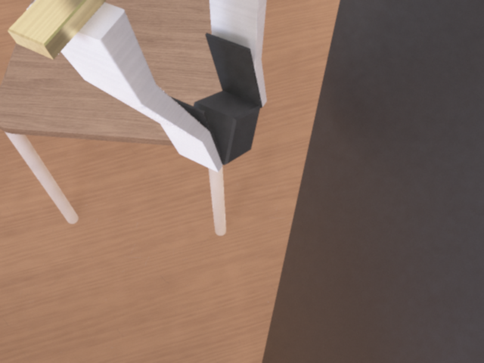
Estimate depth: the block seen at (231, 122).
247 millimetres
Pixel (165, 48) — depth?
1065 millimetres
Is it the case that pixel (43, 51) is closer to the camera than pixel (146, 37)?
yes
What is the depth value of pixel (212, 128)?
254 millimetres
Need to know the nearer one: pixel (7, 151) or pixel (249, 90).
pixel (249, 90)
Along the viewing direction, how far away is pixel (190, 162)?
1475 millimetres
